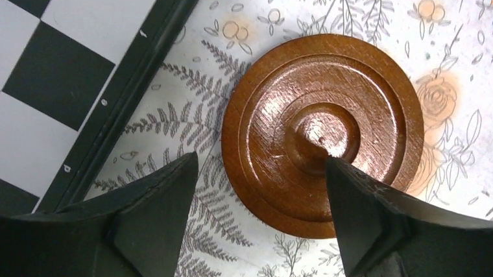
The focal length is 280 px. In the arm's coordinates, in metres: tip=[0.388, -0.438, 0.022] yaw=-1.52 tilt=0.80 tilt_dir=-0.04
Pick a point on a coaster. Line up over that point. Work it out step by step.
Coaster: at (322, 132)
Spot straight below the gripper: (261, 163)
Offset right in the image ≈ 0.034 m
Offset up in the image ≈ 0.016 m
Image right, in the arm's axes = (cos(yaw), sin(yaw)) = (cos(-1.52), sin(-1.52)) = (0.051, -0.999)
Image up, in the arm's axes = (-sin(yaw), cos(yaw)) = (0.999, 0.051)
Move = offset right × image right + offset up × image up = 0.034 × (0.051, -0.999) + 0.016 × (0.999, 0.051) = (0.018, -0.033) m
Target = tip + move = (0.388, -0.438) + (0.018, -0.033) = (0.406, -0.471) m
Length of the move = √(0.018² + (-0.033)²) = 0.038 m
Lined up already (within 0.02 m)? 0.038 ≥ 0.02, so no
